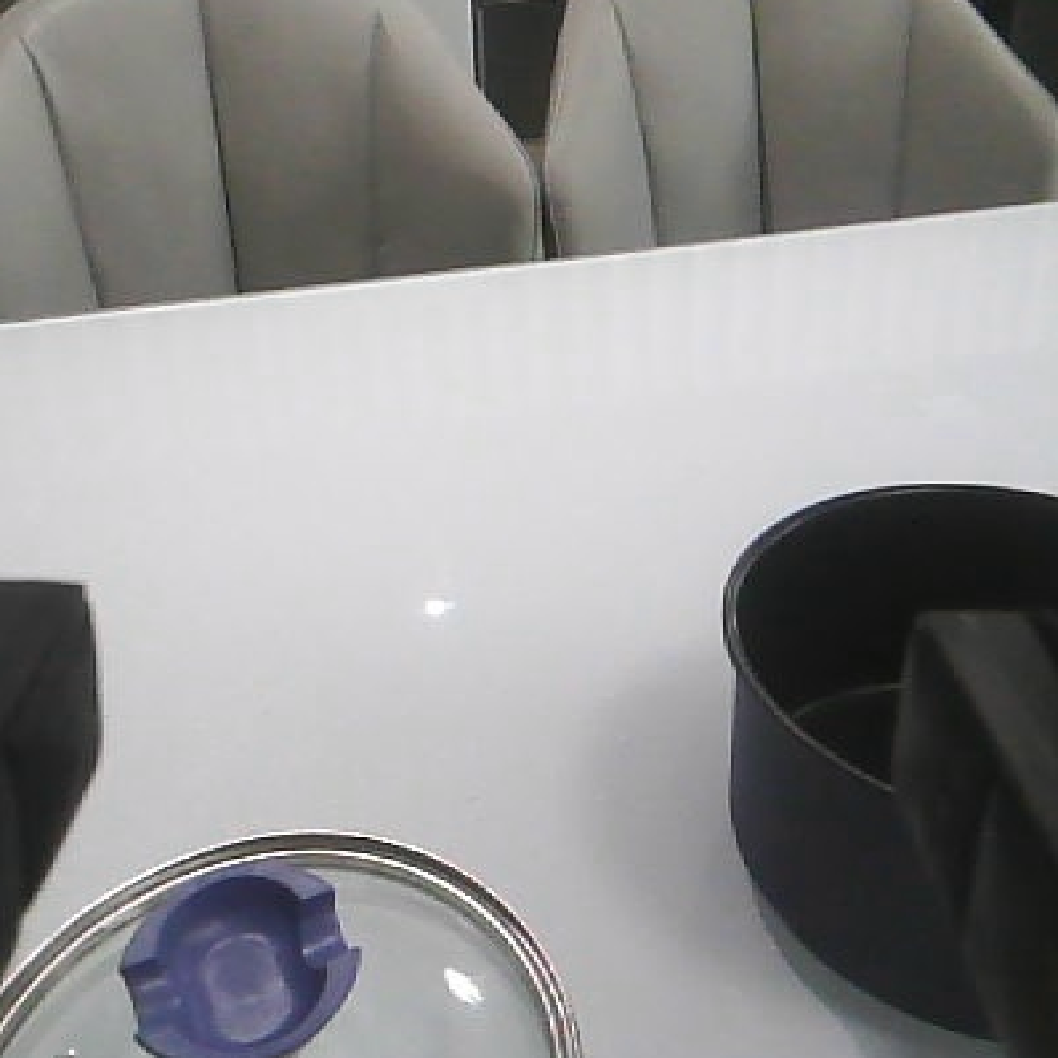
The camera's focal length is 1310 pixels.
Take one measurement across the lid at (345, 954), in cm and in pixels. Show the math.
Physical span ≈ 15.4 cm
Edges: (33, 954), (543, 954)
Span in the image = 543 − 33 = 510 px
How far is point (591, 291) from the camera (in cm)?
86.9
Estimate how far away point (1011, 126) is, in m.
1.159
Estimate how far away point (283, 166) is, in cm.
112.3
